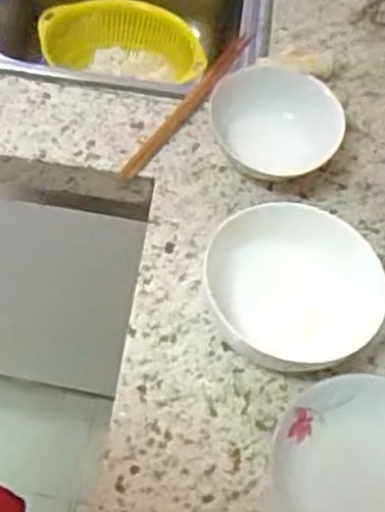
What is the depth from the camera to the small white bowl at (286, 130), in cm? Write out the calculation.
Opposite edges: (210, 121), (346, 121)
Physical size across the line of sight ≈ 14.0 cm
Apparent size = 346 - 210 = 136 px
Focal length ≈ 750 px
Depth = focal length × physical size / apparent size = 750 × 14.0 / 136 = 77.2 cm
